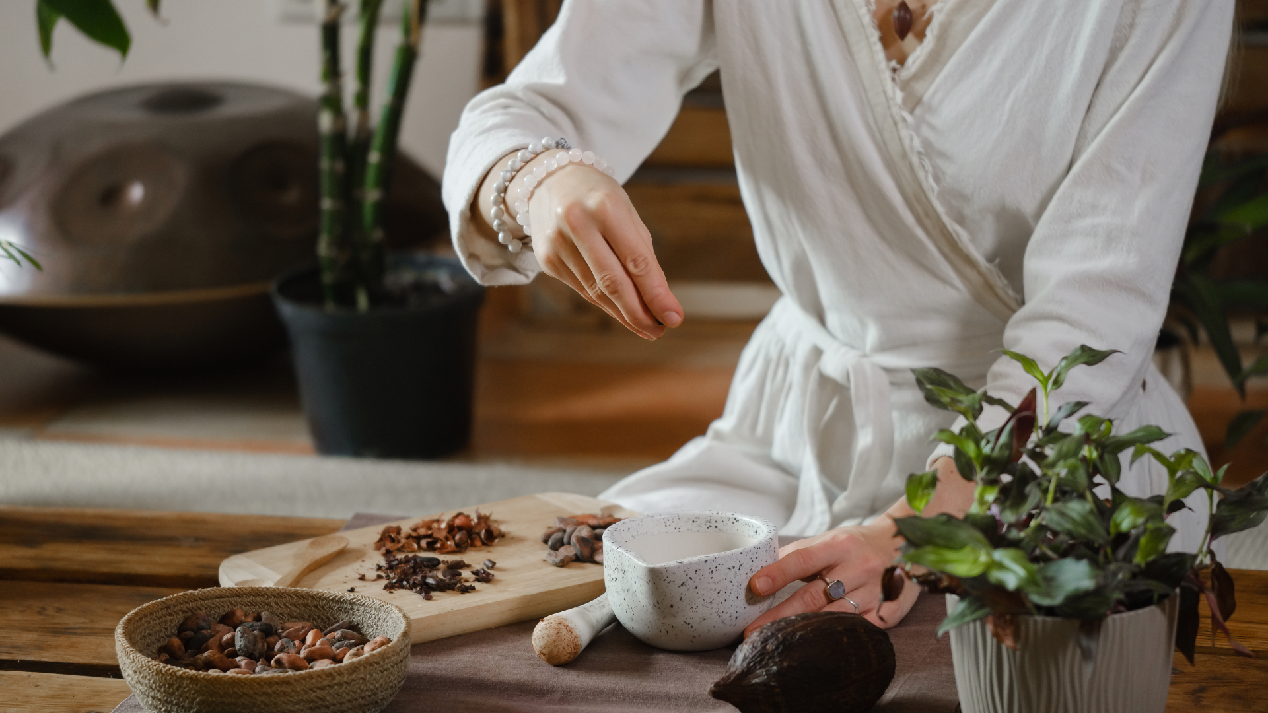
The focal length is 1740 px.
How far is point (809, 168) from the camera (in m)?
1.676
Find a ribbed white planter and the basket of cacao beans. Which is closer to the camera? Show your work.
Ribbed white planter: pixel (1064, 666), depth ≈ 106.2 cm
Basket of cacao beans: pixel (264, 651), depth ≈ 117.7 cm
Comparison: 106.2 < 117.7
Answer: ribbed white planter
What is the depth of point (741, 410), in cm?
181.4
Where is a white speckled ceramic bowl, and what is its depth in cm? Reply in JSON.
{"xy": [687, 576], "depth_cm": 122.5}
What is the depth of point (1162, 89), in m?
1.524
